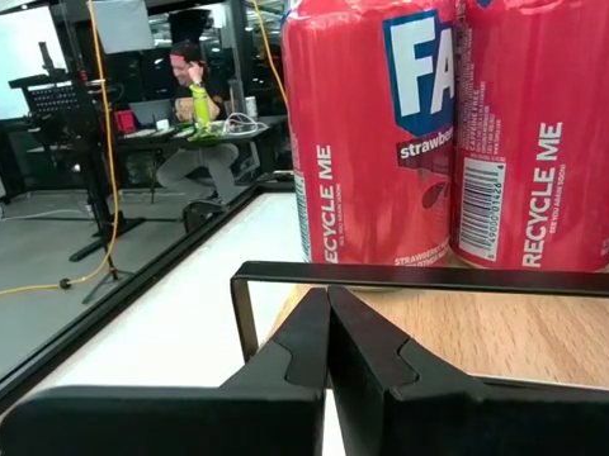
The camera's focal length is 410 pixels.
Q: Answer this for the image: point (477, 89) closer to the camera than point (108, 175)?
Options: Yes | No
A: Yes
Q: Distance of point (132, 170) from the lens?
Options: 376.6 cm | 192.0 cm | 97.9 cm | 49.9 cm
A: 376.6 cm
Q: What is the depth value of point (130, 371)?
Options: 35.6 cm | 71.5 cm
A: 35.6 cm
